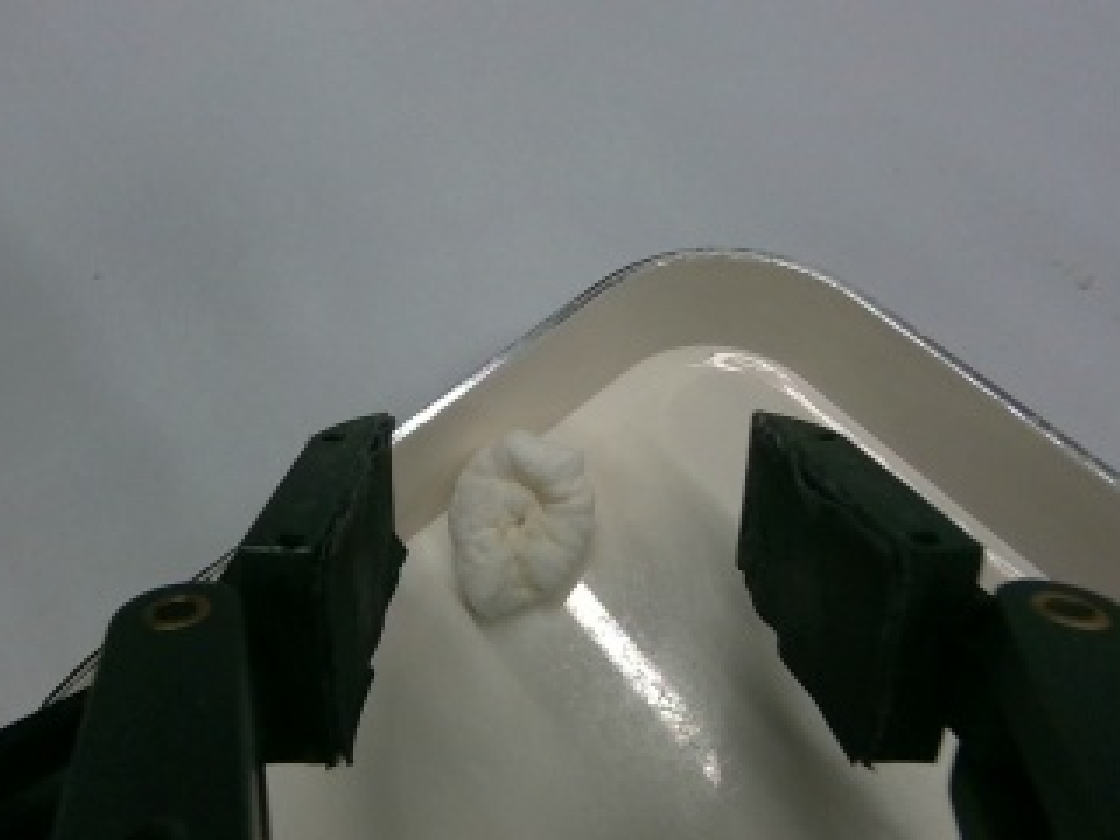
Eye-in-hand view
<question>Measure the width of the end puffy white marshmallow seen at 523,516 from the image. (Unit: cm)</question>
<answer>2.2 centimeters</answer>
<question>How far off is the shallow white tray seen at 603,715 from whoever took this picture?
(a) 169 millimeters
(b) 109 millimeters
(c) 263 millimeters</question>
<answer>b</answer>
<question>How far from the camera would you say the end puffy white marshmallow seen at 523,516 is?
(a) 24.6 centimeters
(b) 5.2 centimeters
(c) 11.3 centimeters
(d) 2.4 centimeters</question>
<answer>c</answer>
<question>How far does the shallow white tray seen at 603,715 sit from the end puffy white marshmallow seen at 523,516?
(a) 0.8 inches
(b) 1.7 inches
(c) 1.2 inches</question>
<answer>c</answer>
